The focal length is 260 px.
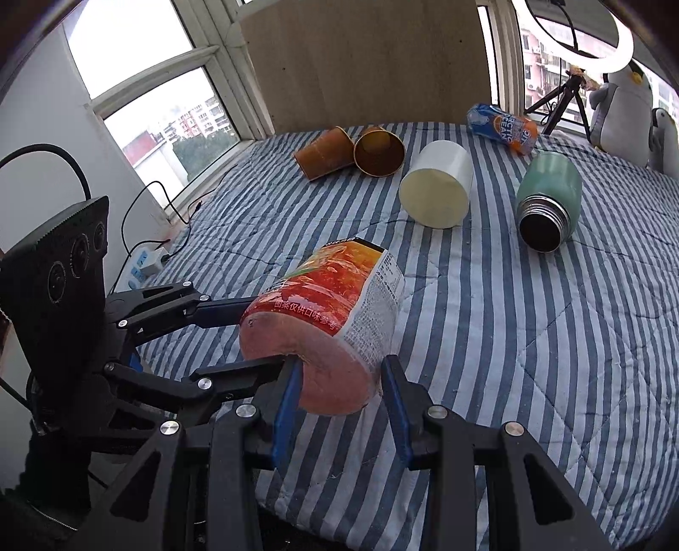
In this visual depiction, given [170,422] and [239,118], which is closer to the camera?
[170,422]

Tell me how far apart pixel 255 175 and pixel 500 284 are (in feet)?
1.624

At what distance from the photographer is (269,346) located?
0.392ft

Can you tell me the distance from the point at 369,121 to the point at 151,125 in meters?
0.554

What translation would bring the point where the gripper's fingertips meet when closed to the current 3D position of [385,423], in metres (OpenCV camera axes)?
(0.031, 0.056, 0.039)

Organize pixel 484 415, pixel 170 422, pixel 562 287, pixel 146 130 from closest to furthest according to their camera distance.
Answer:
1. pixel 170 422
2. pixel 484 415
3. pixel 562 287
4. pixel 146 130

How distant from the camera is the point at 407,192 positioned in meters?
0.249

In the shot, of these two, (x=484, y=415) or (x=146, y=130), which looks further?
(x=146, y=130)

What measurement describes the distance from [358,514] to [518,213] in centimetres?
29.2

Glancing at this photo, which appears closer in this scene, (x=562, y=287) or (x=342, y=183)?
(x=562, y=287)

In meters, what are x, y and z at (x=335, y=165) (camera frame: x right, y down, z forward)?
(-0.008, -0.199, 0.372)

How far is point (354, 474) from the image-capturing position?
15.2 centimetres

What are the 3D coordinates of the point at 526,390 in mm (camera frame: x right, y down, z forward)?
(137, 71, 147)

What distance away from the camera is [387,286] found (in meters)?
0.148

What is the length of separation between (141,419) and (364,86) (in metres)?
0.646

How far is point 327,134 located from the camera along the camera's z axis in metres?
0.354

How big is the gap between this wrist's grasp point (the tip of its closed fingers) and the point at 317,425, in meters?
0.083

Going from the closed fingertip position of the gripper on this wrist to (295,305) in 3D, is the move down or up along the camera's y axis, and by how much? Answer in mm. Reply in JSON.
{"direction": "up", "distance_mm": 32}

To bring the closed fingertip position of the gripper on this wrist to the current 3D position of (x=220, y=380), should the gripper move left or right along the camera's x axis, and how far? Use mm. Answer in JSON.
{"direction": "left", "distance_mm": 61}

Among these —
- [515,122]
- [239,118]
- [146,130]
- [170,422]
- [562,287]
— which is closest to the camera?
[170,422]

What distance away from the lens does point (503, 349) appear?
0.171 metres

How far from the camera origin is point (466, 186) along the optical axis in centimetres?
22.0

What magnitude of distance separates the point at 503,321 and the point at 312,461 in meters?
0.185

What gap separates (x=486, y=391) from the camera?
6.22 inches

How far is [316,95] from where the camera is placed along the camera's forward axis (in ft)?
1.622

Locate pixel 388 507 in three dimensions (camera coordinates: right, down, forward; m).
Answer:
(0.032, 0.145, 0.132)
